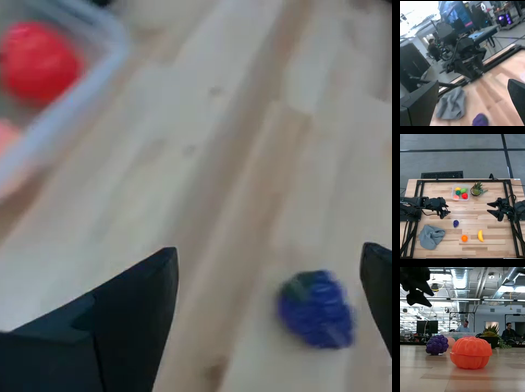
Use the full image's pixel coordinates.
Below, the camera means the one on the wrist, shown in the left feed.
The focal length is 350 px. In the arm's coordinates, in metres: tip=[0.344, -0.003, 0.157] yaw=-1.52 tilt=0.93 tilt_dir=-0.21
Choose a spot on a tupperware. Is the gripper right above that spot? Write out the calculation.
Tupperware: at (47, 130)
Spot straight below the gripper: (177, 341)
Gap right in the image ~ -0.100 m
Gap up in the image ~ 0.106 m
Image right, in the arm's axes = (cos(yaw), sin(yaw)) = (cos(-1.52), sin(-1.52)) = (0.051, -0.999)
Image up, in the arm's axes = (-sin(yaw), cos(yaw)) = (0.999, 0.051)
Move = gap right * image right + gap up * image up = -0.100 * (0.051, -0.999) + 0.106 * (0.999, 0.051) = (0.101, 0.105) m
Target = tip + move = (0.344, -0.003) + (0.101, 0.105) = (0.445, 0.102) m
Length of the move = sqrt(0.101**2 + 0.105**2) = 0.146 m
Lined up (within 0.02 m)? 0.146 >= 0.02, so no
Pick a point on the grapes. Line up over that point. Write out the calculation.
Grapes: at (316, 311)
Spot straight below the gripper: (177, 341)
Gap right in the image ~ 0.084 m
Gap up in the image ~ 0.017 m
Image right, in the arm's axes = (cos(yaw), sin(yaw)) = (cos(-1.52), sin(-1.52)) = (0.051, -0.999)
Image up, in the arm's axes = (-sin(yaw), cos(yaw)) = (0.999, 0.051)
Move = gap right * image right + gap up * image up = 0.084 * (0.051, -0.999) + 0.017 * (0.999, 0.051) = (0.021, -0.083) m
Target = tip + move = (0.344, -0.003) + (0.021, -0.083) = (0.365, -0.086) m
Length of the move = sqrt(0.021**2 + (-0.083)**2) = 0.086 m
Lined up already (within 0.02 m)? 0.086 >= 0.02, so no
